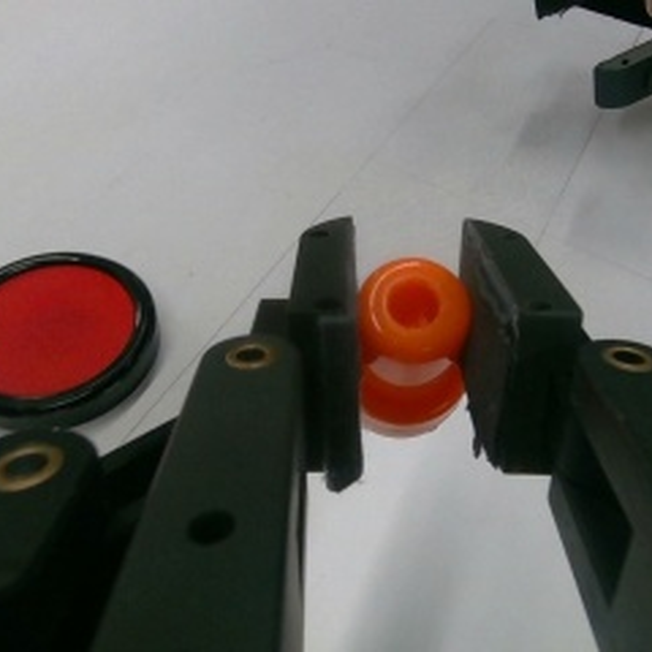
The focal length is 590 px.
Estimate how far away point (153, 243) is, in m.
0.24
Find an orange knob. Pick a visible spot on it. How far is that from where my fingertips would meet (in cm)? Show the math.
Where the fingertips would meet: pixel (392, 300), depth ≈ 10.8 cm
Orange knob: pixel (411, 294), depth ≈ 10.5 cm
Ahead = object depth - fingertip depth = 10.5 - 10.8 = -0.3 cm
Right of the fingertips ≈ 0.3 cm
Down from the fingertips ≈ -0.1 cm
Distance = sqrt(ahead^2 + right^2 + down^2) = sqrt((-0.3)^2 + 0.3^2 + (-0.1)^2) = 0.4 cm
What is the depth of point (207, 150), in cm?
28.3
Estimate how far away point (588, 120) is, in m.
0.34
